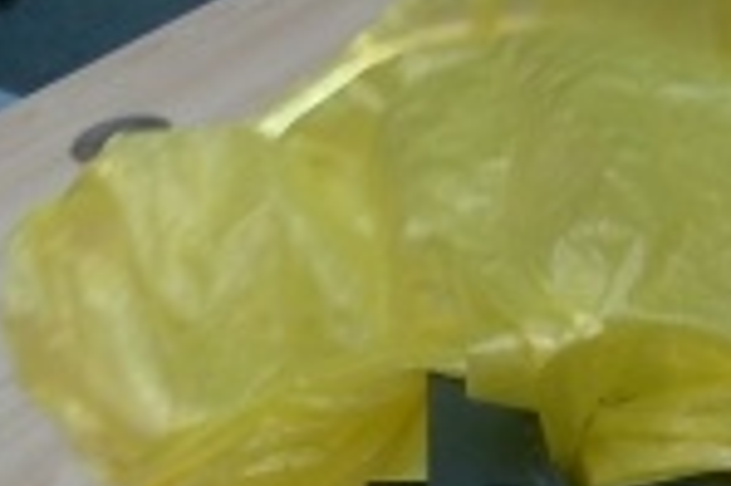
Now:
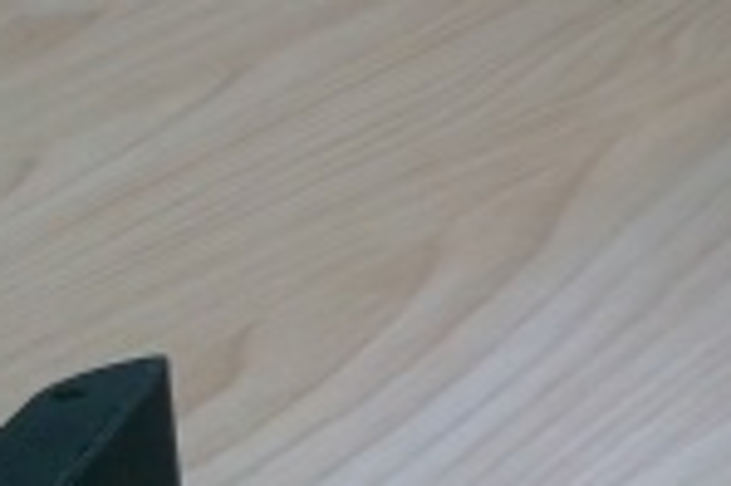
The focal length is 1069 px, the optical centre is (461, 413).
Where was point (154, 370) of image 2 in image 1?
on the gripper
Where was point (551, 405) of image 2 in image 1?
out of view
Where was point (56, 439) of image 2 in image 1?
on the gripper
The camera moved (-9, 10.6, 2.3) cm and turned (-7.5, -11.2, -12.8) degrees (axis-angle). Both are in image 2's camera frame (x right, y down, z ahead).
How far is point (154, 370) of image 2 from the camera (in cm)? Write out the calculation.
In image 1: it moves with the camera, so can't triangulate
Depth ≈ 9.9 cm
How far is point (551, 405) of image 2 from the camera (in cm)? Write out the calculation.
In image 1: out of view, so can't triangulate
Depth ≈ 21.8 cm
